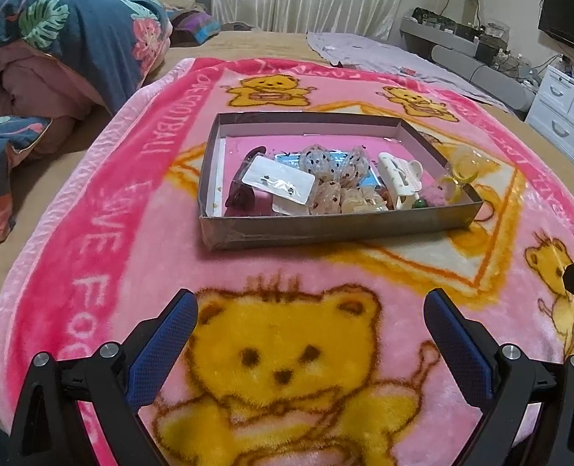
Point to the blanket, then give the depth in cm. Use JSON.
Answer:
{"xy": [97, 254], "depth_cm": 22.6}

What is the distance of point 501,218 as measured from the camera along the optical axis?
307 millimetres

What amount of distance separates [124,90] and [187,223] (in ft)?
1.145

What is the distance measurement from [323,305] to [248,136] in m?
0.286

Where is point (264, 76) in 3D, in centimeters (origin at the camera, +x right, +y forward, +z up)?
(-6.3, 61.7, 38.8)

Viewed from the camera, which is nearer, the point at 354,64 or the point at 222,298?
the point at 222,298

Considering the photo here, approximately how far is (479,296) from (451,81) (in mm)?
1001

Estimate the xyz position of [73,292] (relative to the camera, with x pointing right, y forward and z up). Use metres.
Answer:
(-0.196, 0.196, -0.057)

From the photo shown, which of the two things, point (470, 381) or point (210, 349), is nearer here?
point (470, 381)

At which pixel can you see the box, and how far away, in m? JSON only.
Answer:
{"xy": [341, 233], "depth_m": 0.248}

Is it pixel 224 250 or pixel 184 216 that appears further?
pixel 184 216

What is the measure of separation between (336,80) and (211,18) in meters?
1.059

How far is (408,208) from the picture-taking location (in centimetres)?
26.2

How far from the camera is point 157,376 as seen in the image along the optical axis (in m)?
0.077

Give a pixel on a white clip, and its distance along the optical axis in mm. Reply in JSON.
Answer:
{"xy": [400, 175], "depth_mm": 273}

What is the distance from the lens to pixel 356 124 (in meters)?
0.412

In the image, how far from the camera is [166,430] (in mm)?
135

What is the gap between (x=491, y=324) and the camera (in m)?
0.192

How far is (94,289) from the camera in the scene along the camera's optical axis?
0.201 m

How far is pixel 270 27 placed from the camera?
2.146 metres
